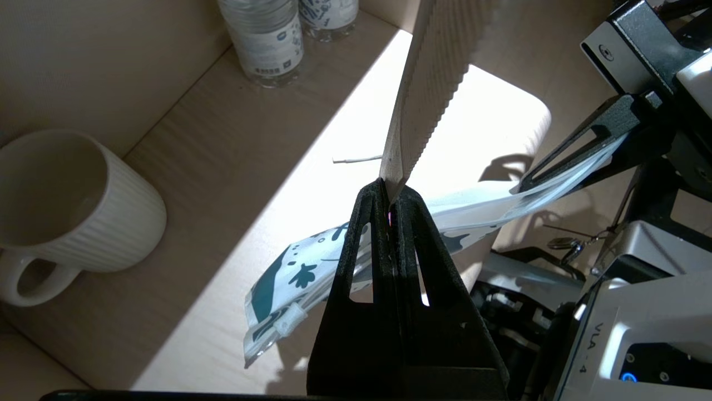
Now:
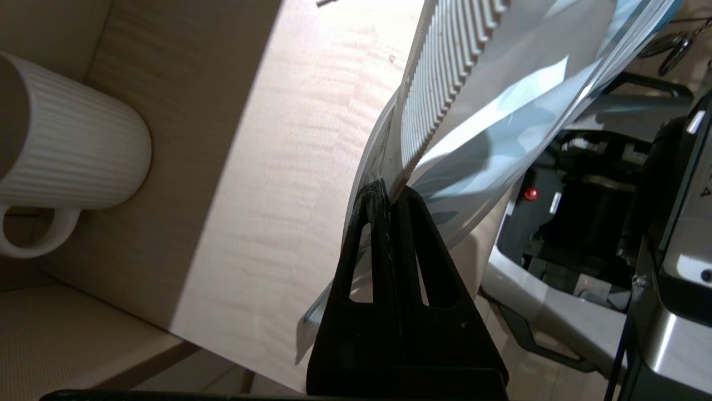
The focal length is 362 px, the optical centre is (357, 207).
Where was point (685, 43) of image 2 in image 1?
[578, 248]
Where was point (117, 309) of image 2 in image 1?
[69, 373]
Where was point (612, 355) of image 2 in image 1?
out of view
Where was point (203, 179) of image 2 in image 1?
[201, 268]
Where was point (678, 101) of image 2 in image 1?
[576, 283]
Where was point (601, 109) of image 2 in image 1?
[520, 275]
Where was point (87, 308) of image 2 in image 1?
[42, 366]
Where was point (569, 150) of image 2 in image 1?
[492, 301]
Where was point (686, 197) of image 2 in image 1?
[570, 370]
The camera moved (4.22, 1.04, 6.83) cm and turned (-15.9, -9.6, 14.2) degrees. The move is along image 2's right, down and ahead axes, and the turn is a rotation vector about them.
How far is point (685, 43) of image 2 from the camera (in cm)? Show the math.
Match in image 1: (578, 248)
Lens distortion: small
Corrected for the turn = (578, 248) rotated by (15.9, 9.6, -14.2) degrees = (671, 73)
Parallax in y = 73 - 43 = 30 px
Pixels from centre = 73 - 207 = -134 px
Depth = (focal length * move down - pixels from centre * move ahead) / parallax = (362 * 1.04 - (-134) * 6.83) / 30 = (376.48 - (-915.22)) / 30 = 1291.7 / 30 = 43.1 cm
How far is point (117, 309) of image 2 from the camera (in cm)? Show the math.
Match in image 1: (69, 373)
Lens distortion: small
Corrected for the turn = (69, 373) rotated by (15.9, 9.6, -14.2) degrees = (205, 299)
Parallax in x = 205 - 117 = 88 px
Pixels from centre = 205 - 357 = -152 px
Depth = (focal length * move right - pixels from centre * move ahead) / parallax = (362 * 4.22 - (-152) * 6.83) / 88 = (1527.64 - (-1038.16)) / 88 = 2565.8 / 88 = 29.2 cm
